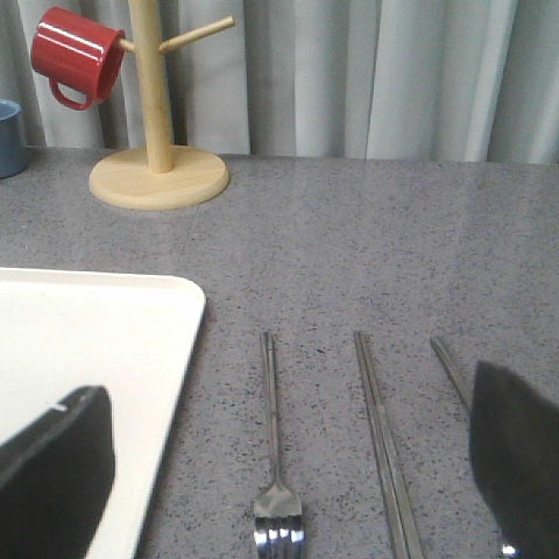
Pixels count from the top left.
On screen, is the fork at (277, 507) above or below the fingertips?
below

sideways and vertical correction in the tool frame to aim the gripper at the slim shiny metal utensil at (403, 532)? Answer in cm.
right: 5.6 centimetres, down: 15.7 centimetres

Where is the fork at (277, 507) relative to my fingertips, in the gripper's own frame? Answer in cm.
left: 0.8 centimetres, down: 14.7 centimetres, forward: 13.4 centimetres

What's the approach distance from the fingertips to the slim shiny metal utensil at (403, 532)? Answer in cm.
approx. 12.8 centimetres

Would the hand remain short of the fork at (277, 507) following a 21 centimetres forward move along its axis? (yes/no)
no

